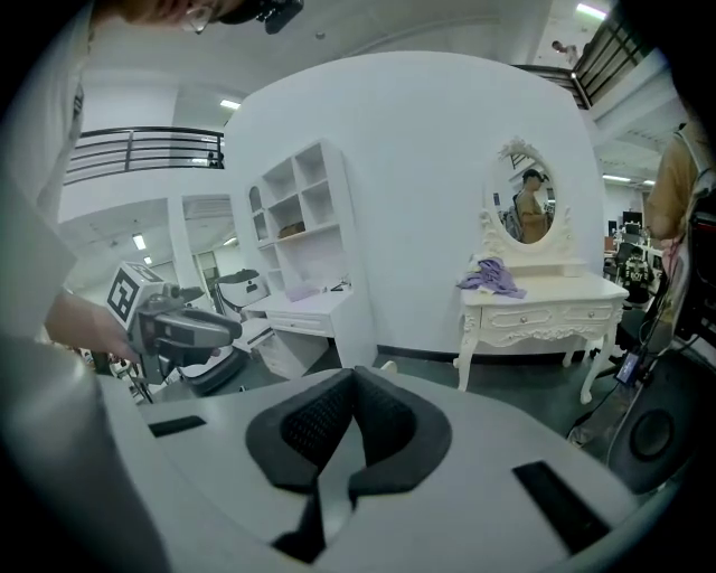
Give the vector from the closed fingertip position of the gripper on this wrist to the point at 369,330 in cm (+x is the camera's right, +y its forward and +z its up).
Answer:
(12.1, 136.3, -37.0)

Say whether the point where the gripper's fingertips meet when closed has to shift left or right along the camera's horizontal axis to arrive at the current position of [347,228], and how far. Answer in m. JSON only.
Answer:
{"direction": "left", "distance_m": 0.064}

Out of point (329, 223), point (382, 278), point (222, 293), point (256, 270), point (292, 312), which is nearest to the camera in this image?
point (292, 312)

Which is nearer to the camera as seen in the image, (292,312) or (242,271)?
(292,312)

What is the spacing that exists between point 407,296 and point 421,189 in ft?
2.62

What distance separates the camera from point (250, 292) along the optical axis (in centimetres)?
186.5

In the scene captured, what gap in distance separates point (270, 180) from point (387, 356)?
203.5 cm

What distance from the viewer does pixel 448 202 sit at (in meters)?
0.98

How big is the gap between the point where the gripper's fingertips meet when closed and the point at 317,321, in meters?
0.94

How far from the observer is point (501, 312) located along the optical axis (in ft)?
2.08

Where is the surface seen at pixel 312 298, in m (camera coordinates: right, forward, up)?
(-0.342, 1.282, -0.116)

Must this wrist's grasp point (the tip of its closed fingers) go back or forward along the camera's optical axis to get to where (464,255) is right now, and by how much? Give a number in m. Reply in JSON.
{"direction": "forward", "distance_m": 0.923}

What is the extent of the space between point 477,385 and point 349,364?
97.1 cm

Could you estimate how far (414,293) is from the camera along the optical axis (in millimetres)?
1286

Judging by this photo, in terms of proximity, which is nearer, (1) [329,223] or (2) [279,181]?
(1) [329,223]

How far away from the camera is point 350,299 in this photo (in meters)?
1.19

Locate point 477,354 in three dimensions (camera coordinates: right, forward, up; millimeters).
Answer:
(997, 1169, -589)

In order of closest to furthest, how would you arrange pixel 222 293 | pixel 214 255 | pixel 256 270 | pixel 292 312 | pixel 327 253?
pixel 292 312, pixel 327 253, pixel 222 293, pixel 256 270, pixel 214 255

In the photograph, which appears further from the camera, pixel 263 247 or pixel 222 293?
pixel 222 293

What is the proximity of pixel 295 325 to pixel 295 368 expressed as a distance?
2.110 ft

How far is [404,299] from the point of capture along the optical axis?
134.0 cm

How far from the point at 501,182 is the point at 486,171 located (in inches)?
4.73

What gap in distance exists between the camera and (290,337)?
139.0 centimetres

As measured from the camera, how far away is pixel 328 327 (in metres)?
0.98

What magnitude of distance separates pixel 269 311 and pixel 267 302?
211 mm

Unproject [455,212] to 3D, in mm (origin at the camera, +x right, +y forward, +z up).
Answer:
(652, 974, 470)

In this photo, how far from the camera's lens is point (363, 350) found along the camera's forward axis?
132.3 centimetres
